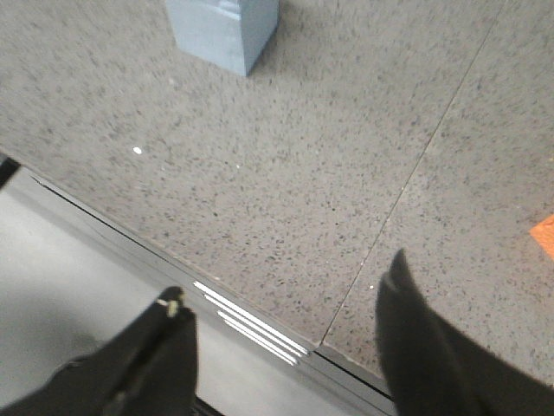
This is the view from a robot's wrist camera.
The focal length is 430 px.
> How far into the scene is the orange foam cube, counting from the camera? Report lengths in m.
0.276
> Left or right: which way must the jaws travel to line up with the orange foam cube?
right
